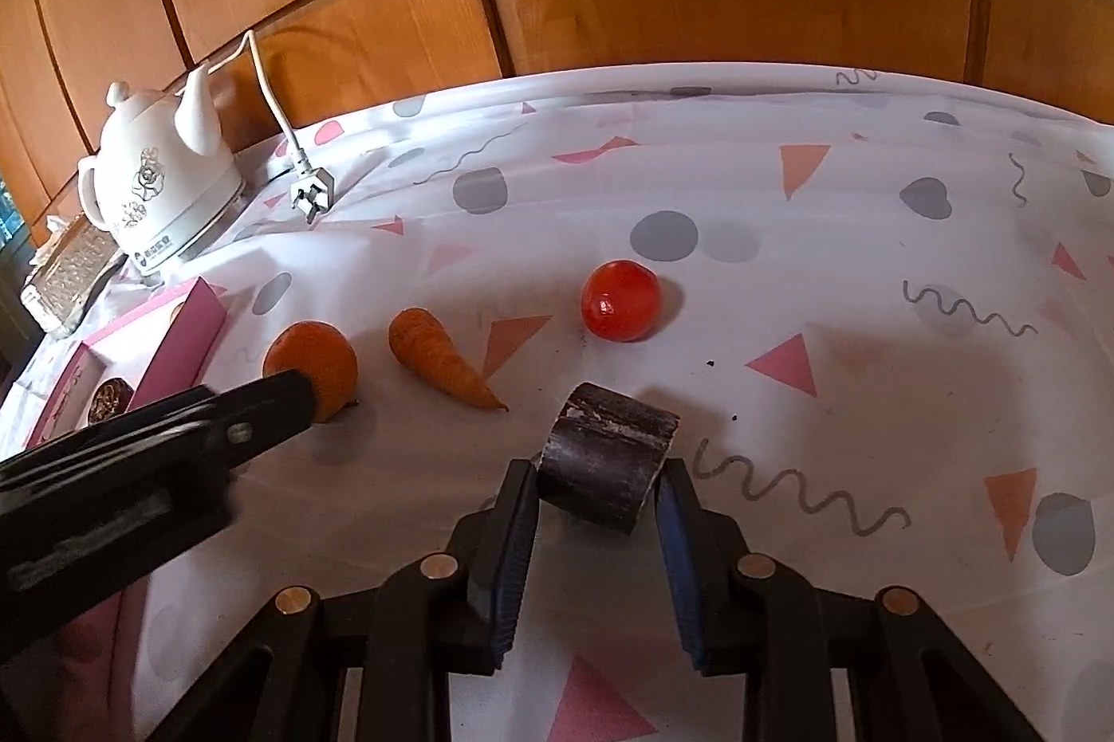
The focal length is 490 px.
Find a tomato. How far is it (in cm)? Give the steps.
Position in the image: (621, 298)
Edge pixels: (621, 260), (621, 341)
Apparent span = 341 - 260 = 81 px
Real span ~ 2.9 cm
Distance from the camera = focal length * real span / apparent span = 490 * 2.9 / 81 = 17.5 cm
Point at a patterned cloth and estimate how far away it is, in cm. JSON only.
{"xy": [945, 351], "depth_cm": 15.0}
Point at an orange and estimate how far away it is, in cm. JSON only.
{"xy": [316, 348], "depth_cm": 15.2}
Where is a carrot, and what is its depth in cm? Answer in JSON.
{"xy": [422, 344], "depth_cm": 17.1}
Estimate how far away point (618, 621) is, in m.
0.11
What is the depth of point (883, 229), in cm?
19.6
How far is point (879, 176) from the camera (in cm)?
20.2
